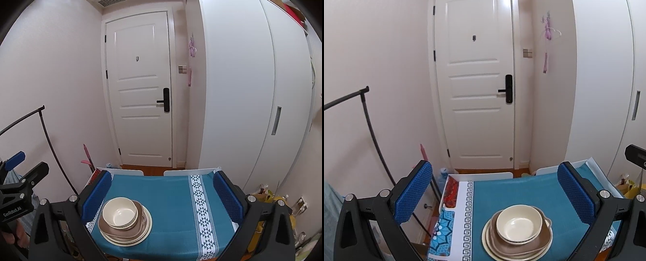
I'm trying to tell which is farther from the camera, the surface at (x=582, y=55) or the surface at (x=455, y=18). the surface at (x=455, y=18)
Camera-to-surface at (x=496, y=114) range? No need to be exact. 1410 mm
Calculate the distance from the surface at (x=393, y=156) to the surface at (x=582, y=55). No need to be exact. 1177 mm
